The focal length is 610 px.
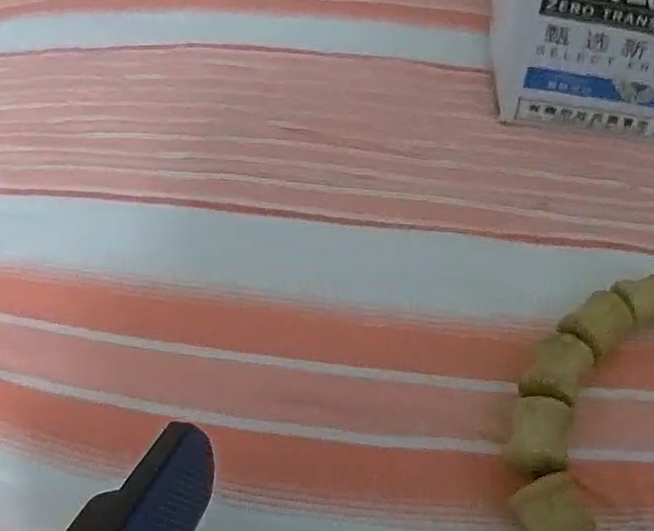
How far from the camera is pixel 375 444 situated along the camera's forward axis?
13.4cm

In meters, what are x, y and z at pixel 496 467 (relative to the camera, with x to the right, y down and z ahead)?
(0.037, 0.046, 0.129)

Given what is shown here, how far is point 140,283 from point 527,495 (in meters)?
0.11

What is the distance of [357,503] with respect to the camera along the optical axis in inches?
4.96

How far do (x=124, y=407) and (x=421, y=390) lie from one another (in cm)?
7.3

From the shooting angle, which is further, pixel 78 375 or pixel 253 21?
pixel 253 21

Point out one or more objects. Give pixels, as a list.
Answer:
- tan chunky-bead bracelet [642, 450]

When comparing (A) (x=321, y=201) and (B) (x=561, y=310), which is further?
(A) (x=321, y=201)

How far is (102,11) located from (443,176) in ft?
0.61

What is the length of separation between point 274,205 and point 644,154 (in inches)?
4.89

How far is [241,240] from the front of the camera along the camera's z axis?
0.562 feet

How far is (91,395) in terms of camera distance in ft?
0.47

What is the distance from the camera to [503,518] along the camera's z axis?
121 mm

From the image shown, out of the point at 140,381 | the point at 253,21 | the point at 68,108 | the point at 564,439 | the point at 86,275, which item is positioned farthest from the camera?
the point at 253,21

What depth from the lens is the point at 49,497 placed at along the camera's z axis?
5.07 inches

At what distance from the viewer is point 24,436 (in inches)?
5.44

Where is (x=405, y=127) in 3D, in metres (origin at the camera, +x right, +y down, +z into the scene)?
(0.025, -0.046, 0.197)

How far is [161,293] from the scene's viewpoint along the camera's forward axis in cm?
16.2
